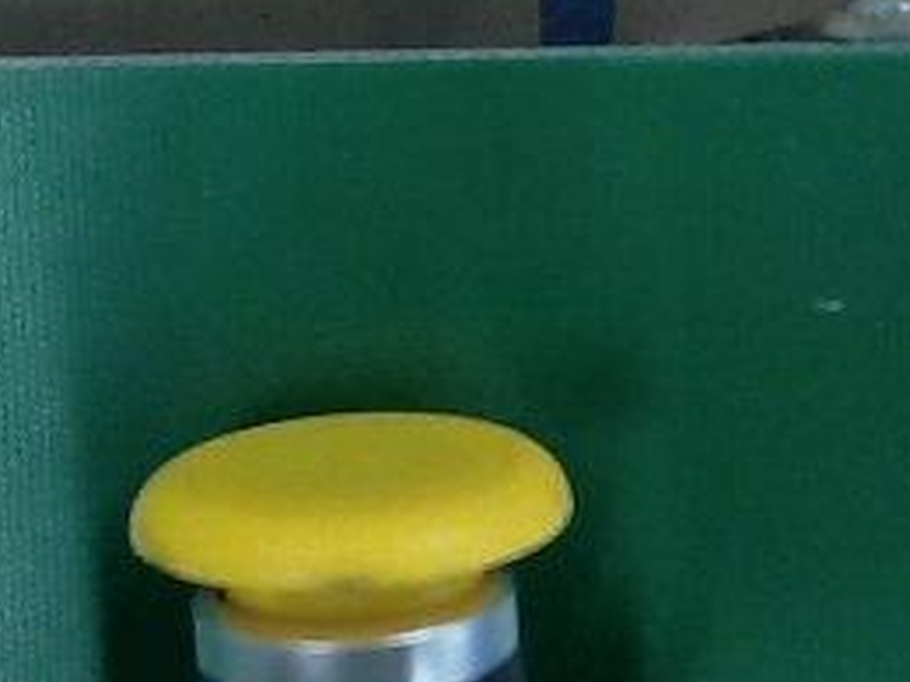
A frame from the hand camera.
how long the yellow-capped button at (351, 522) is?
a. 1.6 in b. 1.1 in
a
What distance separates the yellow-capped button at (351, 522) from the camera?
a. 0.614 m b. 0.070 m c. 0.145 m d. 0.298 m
c
